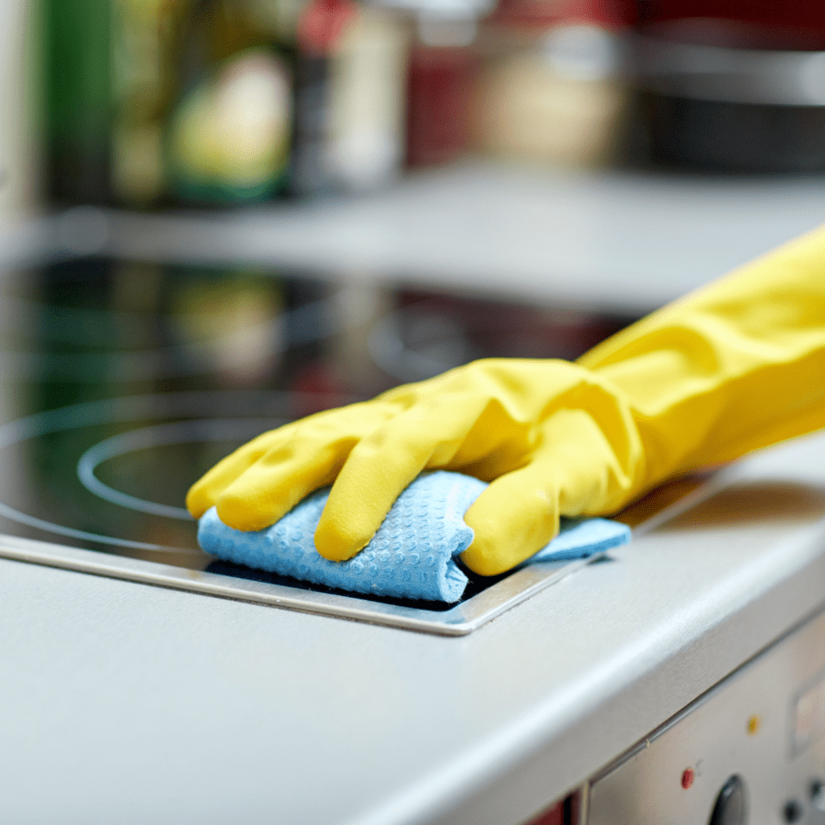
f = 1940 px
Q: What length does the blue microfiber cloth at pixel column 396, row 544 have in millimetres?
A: 180 millimetres
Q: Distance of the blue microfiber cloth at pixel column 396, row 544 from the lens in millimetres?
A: 810 millimetres
